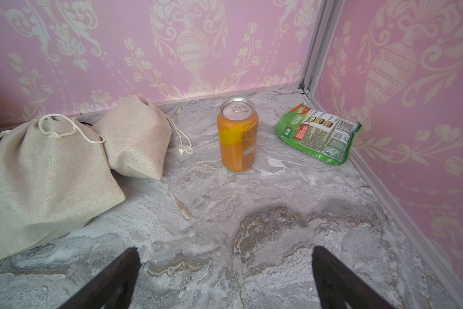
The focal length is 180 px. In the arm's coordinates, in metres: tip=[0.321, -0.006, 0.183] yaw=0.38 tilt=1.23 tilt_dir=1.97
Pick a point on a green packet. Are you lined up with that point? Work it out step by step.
Green packet: pixel (318, 133)
Where the gripper would land if lowered vertically: (232, 303)
Gap right in the image ≈ 0.181 m
Gap up in the image ≈ 0.249 m
Image right, in the arm's axes = (cos(yaw), sin(yaw)) = (cos(0.38), sin(0.38)) = (0.929, 0.371)
Image up, in the arm's axes = (-sin(yaw), cos(yaw)) = (-0.371, 0.929)
Move = gap right * image right + gap up * image up = 0.181 * (0.929, 0.371) + 0.249 * (-0.371, 0.929) = (0.076, 0.298) m
New position = tip + move = (0.321, -0.006) + (0.076, 0.298) = (0.397, 0.292) m
Length of the move = sqrt(0.076^2 + 0.298^2) = 0.308 m
Lined up (within 0.02 m)? 0.308 >= 0.02, so no
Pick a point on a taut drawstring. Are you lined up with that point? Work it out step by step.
Taut drawstring: pixel (54, 135)
Where the gripper would land if lowered vertically: (232, 303)
Gap right in the image ≈ -0.280 m
Gap up in the image ≈ 0.191 m
Image right, in the arm's axes = (cos(yaw), sin(yaw)) = (cos(0.38), sin(0.38)) = (0.929, 0.371)
Image up, in the arm's axes = (-sin(yaw), cos(yaw)) = (-0.371, 0.929)
Move = gap right * image right + gap up * image up = -0.280 * (0.929, 0.371) + 0.191 * (-0.371, 0.929) = (-0.331, 0.074) m
New position = tip + move = (0.321, -0.006) + (-0.331, 0.074) = (-0.010, 0.068) m
Length of the move = sqrt((-0.331)^2 + 0.074^2) = 0.339 m
Lined up (within 0.02 m)? 0.339 >= 0.02, so no
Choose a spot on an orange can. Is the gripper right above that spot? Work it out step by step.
Orange can: pixel (237, 118)
Where the gripper would land if lowered vertically: (232, 303)
Gap right in the image ≈ 0.016 m
Gap up in the image ≈ 0.184 m
Image right, in the arm's axes = (cos(yaw), sin(yaw)) = (cos(0.38), sin(0.38)) = (0.929, 0.371)
Image up, in the arm's axes = (-sin(yaw), cos(yaw)) = (-0.371, 0.929)
Move = gap right * image right + gap up * image up = 0.016 * (0.929, 0.371) + 0.184 * (-0.371, 0.929) = (-0.053, 0.177) m
New position = tip + move = (0.321, -0.006) + (-0.053, 0.177) = (0.268, 0.171) m
Length of the move = sqrt((-0.053)^2 + 0.177^2) = 0.185 m
Lined up (within 0.02 m)? 0.185 >= 0.02, so no
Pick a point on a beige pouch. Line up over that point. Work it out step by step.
Beige pouch: pixel (135, 128)
Where the gripper would land if lowered vertically: (232, 303)
Gap right in the image ≈ -0.173 m
Gap up in the image ≈ 0.237 m
Image right, in the arm's axes = (cos(yaw), sin(yaw)) = (cos(0.38), sin(0.38)) = (0.929, 0.371)
Image up, in the arm's axes = (-sin(yaw), cos(yaw)) = (-0.371, 0.929)
Move = gap right * image right + gap up * image up = -0.173 * (0.929, 0.371) + 0.237 * (-0.371, 0.929) = (-0.249, 0.156) m
New position = tip + move = (0.321, -0.006) + (-0.249, 0.156) = (0.072, 0.150) m
Length of the move = sqrt((-0.249)^2 + 0.156^2) = 0.294 m
Lined up to begin with (within 0.02 m)? 0.294 >= 0.02, so no
